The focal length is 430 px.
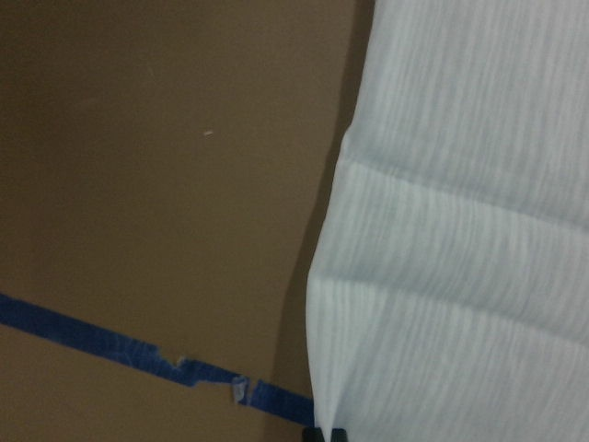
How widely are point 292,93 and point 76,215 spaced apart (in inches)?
3.49

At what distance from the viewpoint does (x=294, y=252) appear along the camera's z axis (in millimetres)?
159

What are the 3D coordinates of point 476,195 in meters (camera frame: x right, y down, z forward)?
(0.070, -0.011, 0.165)

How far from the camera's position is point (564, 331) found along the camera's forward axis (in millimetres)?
170

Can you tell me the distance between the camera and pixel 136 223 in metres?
0.153

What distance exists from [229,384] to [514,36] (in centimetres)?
17.3

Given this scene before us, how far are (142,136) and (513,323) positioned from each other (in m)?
0.159

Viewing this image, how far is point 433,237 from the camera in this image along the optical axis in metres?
0.162

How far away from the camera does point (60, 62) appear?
150mm

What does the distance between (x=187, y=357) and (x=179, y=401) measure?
0.016 metres

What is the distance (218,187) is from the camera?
0.156 metres

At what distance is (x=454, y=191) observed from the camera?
16.4 centimetres

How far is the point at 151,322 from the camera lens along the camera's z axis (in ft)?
0.503

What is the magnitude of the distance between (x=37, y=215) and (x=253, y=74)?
0.091m

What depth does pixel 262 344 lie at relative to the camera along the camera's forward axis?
158mm

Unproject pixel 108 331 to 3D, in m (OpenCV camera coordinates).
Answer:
(-0.066, 0.038, 0.152)

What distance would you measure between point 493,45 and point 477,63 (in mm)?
10

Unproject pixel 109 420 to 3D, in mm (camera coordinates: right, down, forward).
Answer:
(-66, 70, 152)
